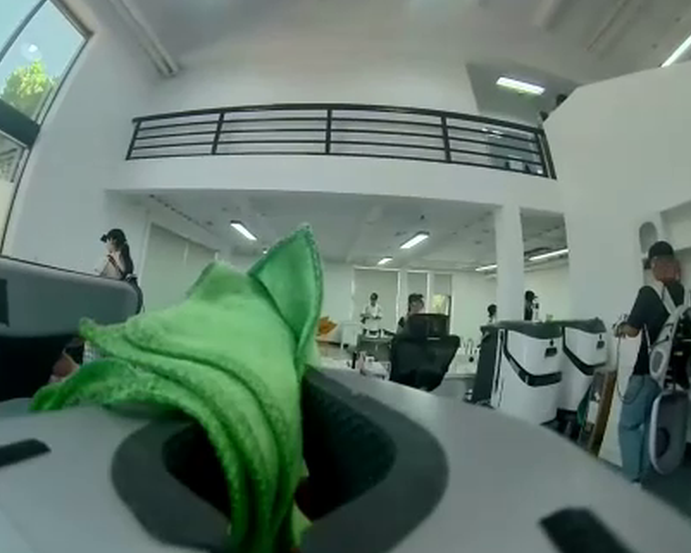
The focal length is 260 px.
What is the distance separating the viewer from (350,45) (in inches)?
114.02

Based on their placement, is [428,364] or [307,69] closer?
[428,364]

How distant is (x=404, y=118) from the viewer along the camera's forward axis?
2.913 meters

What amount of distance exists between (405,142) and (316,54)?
188.0 centimetres

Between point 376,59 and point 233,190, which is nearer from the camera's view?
point 233,190

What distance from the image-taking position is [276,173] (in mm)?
2581

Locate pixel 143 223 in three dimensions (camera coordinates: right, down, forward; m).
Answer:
(-3.261, -0.812, 3.357)

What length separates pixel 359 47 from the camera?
114.86 inches

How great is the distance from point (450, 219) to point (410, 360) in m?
2.842

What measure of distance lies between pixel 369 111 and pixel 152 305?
15.388ft

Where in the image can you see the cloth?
[219,364]

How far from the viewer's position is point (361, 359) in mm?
2643

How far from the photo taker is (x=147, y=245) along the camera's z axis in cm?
359.5

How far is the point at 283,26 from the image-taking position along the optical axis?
271.5cm

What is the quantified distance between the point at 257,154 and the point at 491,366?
3.165 m

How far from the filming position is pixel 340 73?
293.1 centimetres

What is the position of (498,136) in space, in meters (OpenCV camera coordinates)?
(2.122, -1.753, 3.043)
